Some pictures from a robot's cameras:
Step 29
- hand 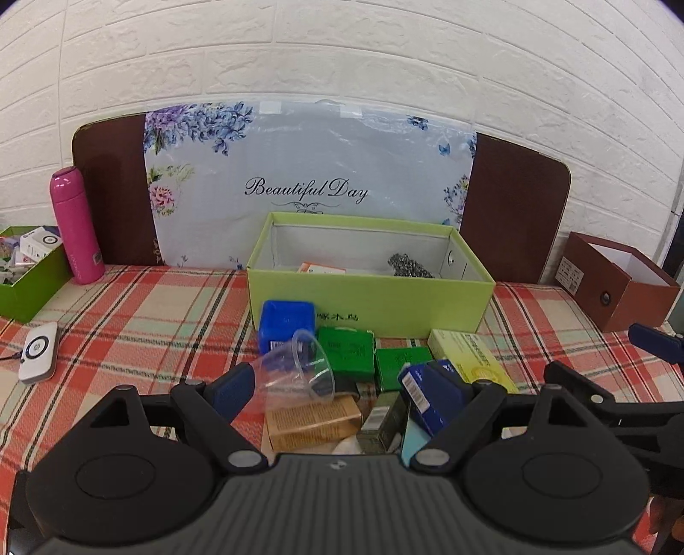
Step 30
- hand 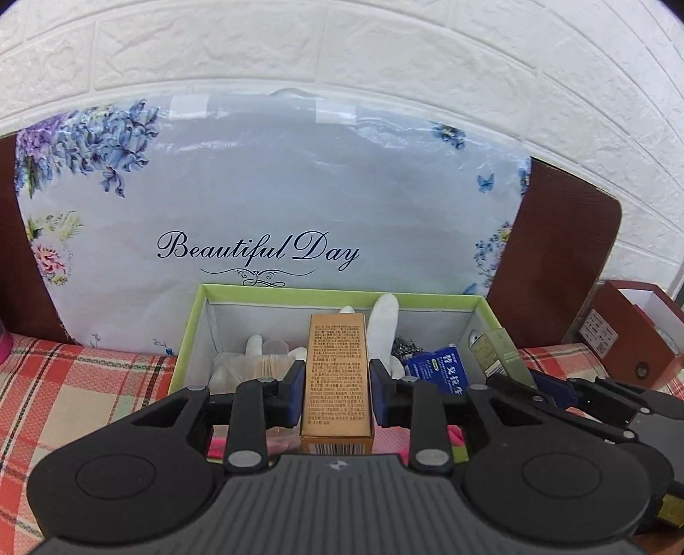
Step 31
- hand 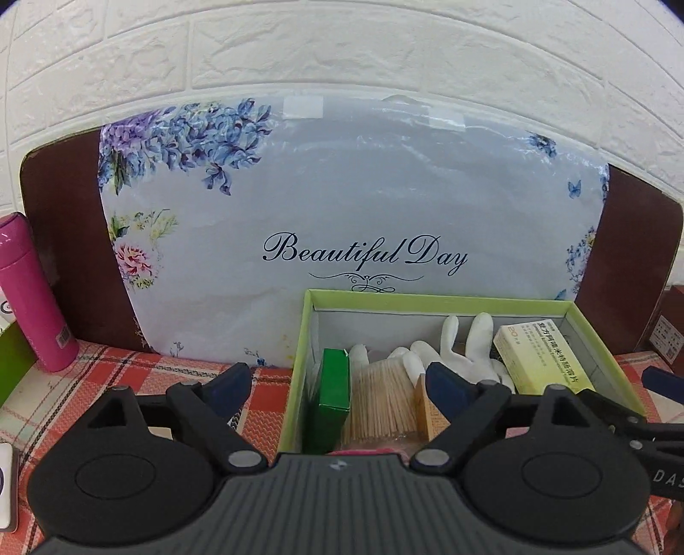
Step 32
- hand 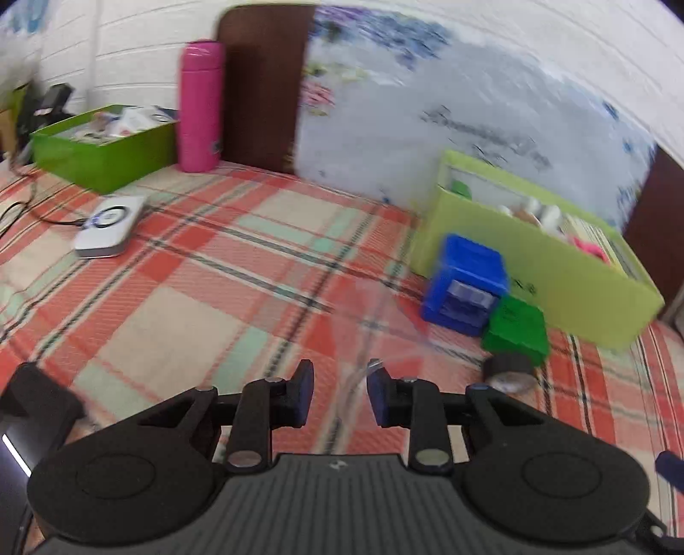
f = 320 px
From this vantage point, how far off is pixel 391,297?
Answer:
26.2 cm
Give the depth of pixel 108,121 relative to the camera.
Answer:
39.1 cm
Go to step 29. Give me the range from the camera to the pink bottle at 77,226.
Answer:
37.3 cm
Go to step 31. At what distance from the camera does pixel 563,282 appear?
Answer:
27.4 cm
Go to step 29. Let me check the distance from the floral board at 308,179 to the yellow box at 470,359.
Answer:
31.2 cm
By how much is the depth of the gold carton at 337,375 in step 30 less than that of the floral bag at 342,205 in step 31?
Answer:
10.1 cm
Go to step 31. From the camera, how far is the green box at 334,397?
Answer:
20.3 cm
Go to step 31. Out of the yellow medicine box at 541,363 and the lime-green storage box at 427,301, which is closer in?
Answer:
The yellow medicine box
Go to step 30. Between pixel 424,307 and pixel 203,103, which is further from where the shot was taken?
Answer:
Pixel 424,307
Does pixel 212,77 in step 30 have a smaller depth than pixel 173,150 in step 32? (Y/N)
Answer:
Y
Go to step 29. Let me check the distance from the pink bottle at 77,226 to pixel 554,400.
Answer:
58.1 cm
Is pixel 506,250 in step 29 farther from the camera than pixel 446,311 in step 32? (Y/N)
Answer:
Y
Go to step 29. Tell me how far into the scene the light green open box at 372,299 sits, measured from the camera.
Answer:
34.1 cm
